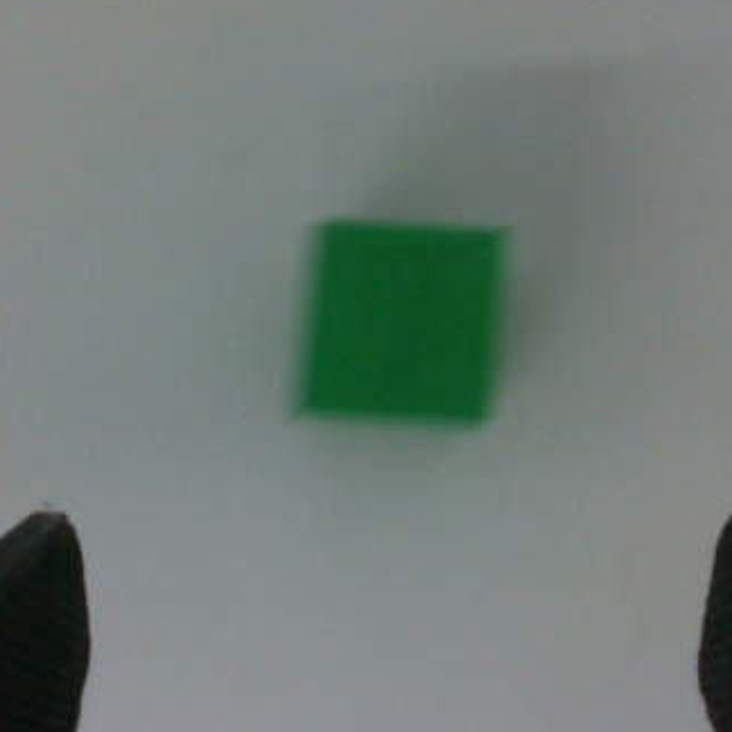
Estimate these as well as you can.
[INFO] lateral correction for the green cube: right
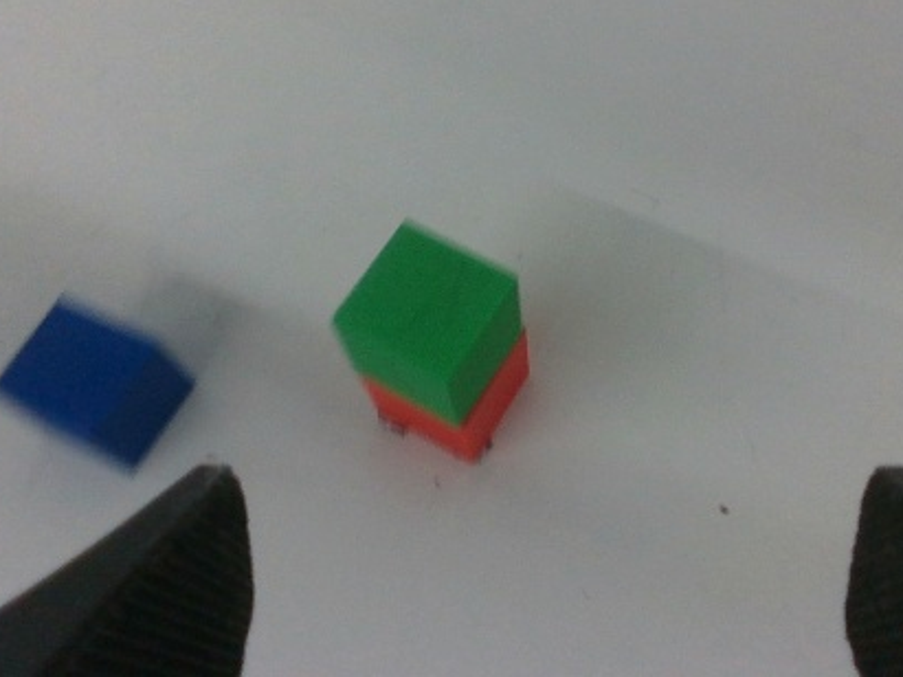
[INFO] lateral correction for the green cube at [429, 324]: left
